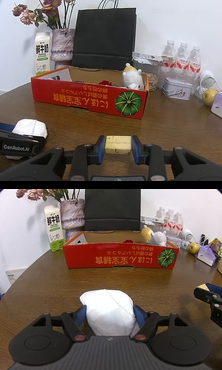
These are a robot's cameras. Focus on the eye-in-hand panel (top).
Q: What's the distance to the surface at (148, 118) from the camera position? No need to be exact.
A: 314 mm.
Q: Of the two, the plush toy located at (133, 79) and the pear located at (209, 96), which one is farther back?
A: The pear.
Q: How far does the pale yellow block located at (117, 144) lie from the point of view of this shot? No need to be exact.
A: 128 mm.
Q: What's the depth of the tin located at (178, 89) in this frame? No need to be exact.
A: 463 mm.
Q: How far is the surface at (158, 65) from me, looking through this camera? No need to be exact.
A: 492 mm.
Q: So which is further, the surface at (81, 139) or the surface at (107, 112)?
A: The surface at (107, 112).
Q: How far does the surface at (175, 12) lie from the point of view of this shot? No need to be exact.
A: 501 mm.
